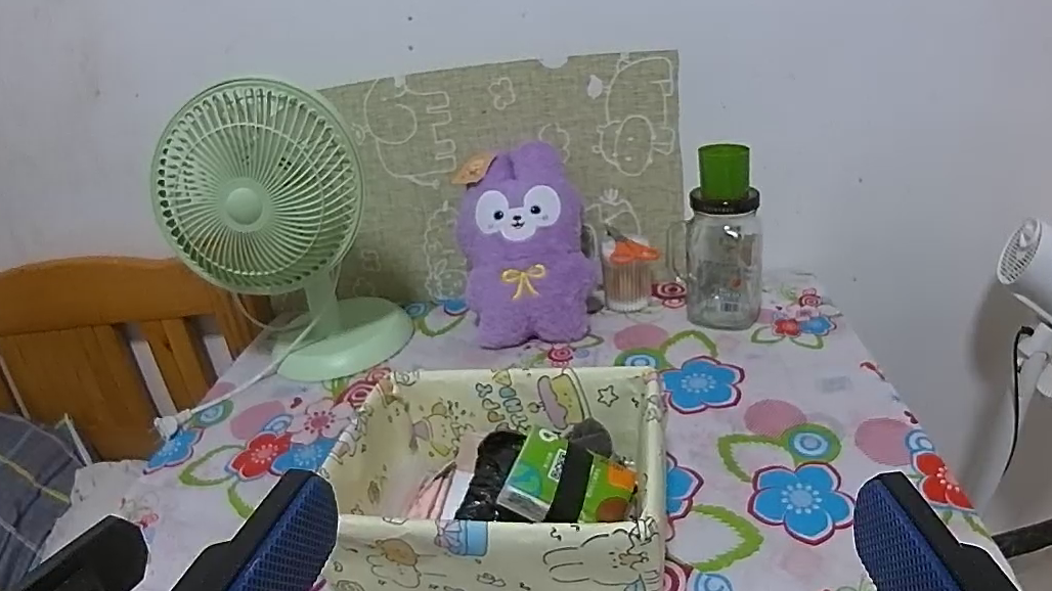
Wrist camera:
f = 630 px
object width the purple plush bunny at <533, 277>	13 cm
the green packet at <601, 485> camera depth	37 cm
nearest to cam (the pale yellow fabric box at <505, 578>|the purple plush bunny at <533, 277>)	the pale yellow fabric box
